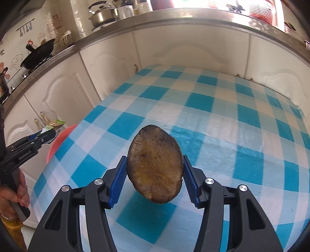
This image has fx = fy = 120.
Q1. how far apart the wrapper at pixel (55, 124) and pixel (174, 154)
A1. 0.232m.

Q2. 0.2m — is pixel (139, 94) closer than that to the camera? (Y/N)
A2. N.

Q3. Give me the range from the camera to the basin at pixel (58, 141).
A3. 0.348m.

